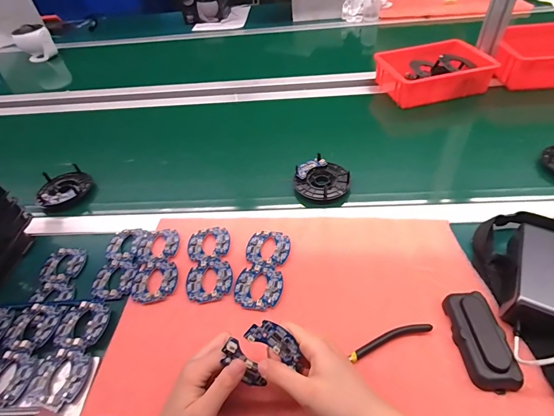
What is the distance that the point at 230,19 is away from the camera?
1360 mm

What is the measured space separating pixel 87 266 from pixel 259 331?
0.34 meters

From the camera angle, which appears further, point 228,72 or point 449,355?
point 228,72

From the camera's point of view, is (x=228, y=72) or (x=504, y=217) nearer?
(x=504, y=217)

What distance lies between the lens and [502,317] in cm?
41.0

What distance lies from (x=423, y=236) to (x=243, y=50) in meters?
1.15

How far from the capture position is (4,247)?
1.753 feet

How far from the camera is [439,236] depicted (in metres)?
0.51

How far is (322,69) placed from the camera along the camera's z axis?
1374 millimetres

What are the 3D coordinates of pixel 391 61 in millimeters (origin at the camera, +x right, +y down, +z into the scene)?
(300, -382, 844)

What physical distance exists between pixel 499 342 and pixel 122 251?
52.9cm

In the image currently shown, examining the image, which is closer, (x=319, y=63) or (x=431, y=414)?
(x=431, y=414)

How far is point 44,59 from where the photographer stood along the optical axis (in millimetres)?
1209

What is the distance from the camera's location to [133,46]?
1329mm

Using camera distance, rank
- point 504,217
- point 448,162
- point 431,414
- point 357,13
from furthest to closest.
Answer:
point 357,13, point 448,162, point 504,217, point 431,414

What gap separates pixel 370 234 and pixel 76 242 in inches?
19.39

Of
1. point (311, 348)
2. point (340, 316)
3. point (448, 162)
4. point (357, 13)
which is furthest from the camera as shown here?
point (357, 13)

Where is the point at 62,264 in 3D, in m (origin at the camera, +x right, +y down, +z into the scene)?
(-0.339, 0.088, 0.537)

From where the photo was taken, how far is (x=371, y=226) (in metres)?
0.53

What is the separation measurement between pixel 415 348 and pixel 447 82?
0.62 meters

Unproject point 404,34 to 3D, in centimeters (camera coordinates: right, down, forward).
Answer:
(49.4, -67.2, 124.9)

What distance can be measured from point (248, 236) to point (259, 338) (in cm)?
20.8

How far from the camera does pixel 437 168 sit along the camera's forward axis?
41.62 inches
